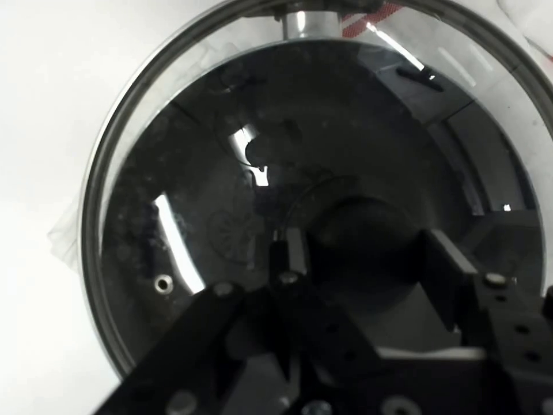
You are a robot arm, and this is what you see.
* **the spot at <336, 51>/the spot at <0, 314> closer to camera:** The spot at <336, 51>
* **the spot at <296, 349>/the spot at <118, 346> closer to camera:** The spot at <296, 349>
* **the spot at <130, 259>/the spot at <549, 332> closer to camera:** The spot at <549, 332>
* **sensor-to-spot at <63, 45> distance:** 13.5 inches
* **the spot at <0, 314> → the spot at <336, 51> length:** 13.7 inches
* **the spot at <549, 332> to the spot at <296, 349> straight line:** 2.3 inches
* **line length the spot at <63, 45> to the spot at <118, 346>:** 10.0 inches
